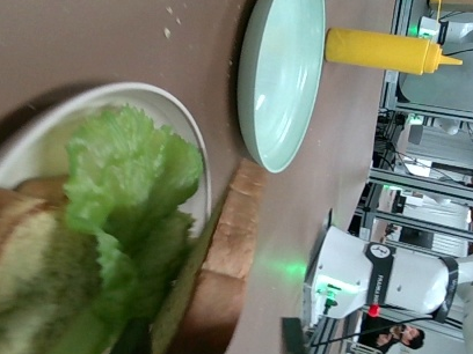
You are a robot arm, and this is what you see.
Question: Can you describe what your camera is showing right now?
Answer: A sideways view of a brownish tabletop with leafy lettuce and bread by a white bowl, an empty pale green plate, a yellow squeeze bottle, and white robotic equipment in the background.

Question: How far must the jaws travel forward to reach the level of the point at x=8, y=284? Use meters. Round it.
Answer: 0.01 metres

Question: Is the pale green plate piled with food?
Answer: No, it's empty.

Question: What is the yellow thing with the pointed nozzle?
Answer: A squeeze bottle.

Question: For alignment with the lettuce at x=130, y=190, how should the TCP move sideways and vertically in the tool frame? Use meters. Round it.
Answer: left by 0.04 metres; up by 0.05 metres

